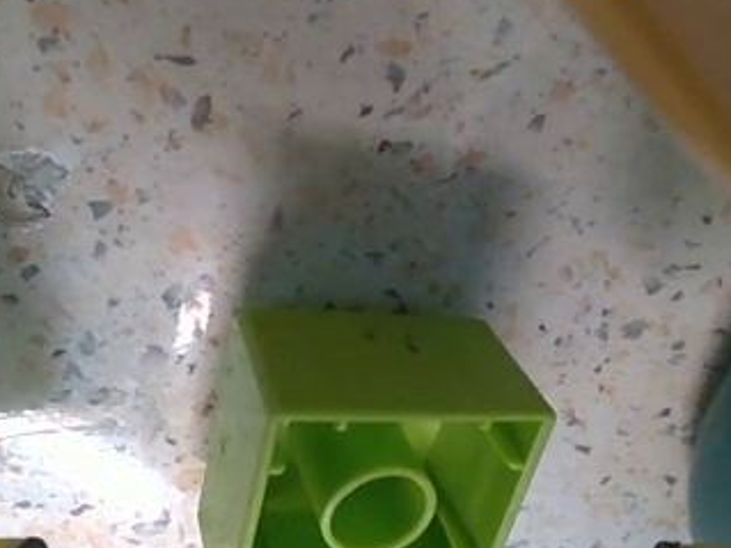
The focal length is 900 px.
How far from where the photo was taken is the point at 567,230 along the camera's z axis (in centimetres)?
11.4

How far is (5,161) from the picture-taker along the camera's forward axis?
8.8 centimetres

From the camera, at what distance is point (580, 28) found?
100 millimetres

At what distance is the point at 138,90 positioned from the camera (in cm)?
8.8

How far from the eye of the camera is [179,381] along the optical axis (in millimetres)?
107

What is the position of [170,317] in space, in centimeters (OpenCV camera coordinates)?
(-2.3, 0.5, 10.3)

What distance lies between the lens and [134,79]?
88mm

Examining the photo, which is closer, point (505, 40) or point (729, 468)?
point (505, 40)

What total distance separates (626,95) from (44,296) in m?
0.07

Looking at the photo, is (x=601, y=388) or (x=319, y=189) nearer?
(x=319, y=189)

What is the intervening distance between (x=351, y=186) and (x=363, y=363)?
0.02 metres

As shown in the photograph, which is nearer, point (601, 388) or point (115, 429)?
point (115, 429)

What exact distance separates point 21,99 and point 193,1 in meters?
0.02

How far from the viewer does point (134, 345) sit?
10.3 centimetres

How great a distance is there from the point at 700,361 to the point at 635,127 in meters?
0.04

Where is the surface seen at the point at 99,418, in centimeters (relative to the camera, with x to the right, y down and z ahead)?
(-3.2, 1.7, 10.7)

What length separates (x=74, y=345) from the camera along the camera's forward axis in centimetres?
10.1

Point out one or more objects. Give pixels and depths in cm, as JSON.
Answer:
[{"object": "green lego", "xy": [372, 473], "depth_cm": 9.4}]
